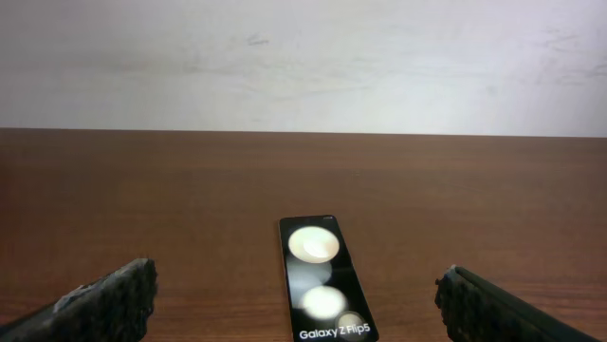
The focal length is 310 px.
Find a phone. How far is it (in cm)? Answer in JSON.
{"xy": [332, 317], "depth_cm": 26.2}
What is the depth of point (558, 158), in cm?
56.1
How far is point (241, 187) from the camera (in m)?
0.44
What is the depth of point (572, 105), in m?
0.62
